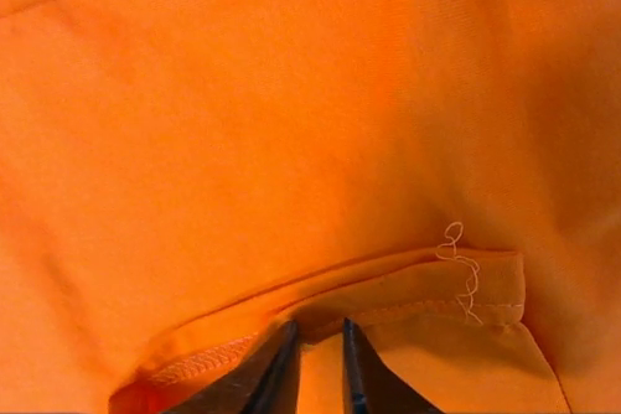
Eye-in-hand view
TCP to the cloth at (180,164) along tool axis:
29mm.
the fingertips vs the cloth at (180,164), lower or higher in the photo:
Lower.
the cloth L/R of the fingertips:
Left.
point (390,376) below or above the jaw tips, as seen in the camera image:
Below.
